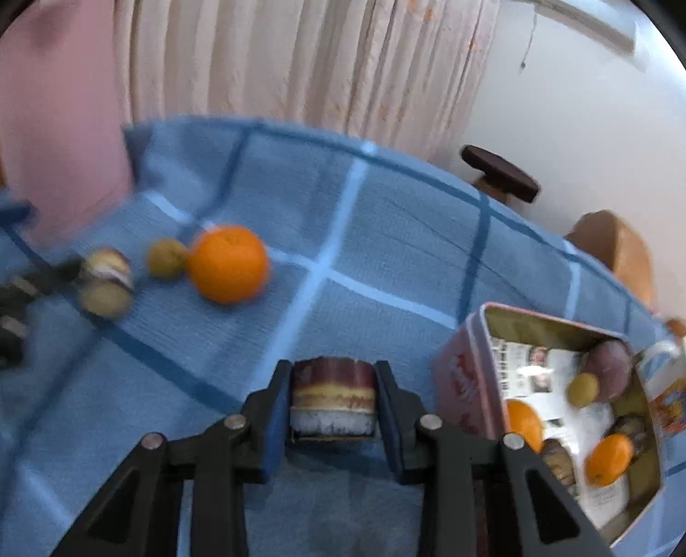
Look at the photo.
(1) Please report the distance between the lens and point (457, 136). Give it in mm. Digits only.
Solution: 2037
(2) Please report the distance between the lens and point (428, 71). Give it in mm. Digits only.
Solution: 1403
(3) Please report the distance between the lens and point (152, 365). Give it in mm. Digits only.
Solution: 112
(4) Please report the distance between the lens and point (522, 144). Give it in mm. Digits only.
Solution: 1750
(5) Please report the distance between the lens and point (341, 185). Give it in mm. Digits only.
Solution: 204
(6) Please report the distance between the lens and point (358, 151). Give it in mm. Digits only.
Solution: 209
